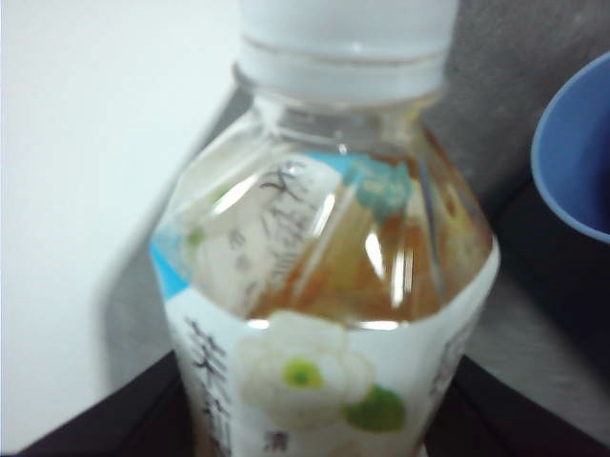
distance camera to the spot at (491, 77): 0.337 m
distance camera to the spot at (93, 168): 0.600 m
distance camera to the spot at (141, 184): 0.629 m
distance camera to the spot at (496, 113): 0.328 m
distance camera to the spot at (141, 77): 0.562 m
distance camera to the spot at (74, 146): 0.581 m
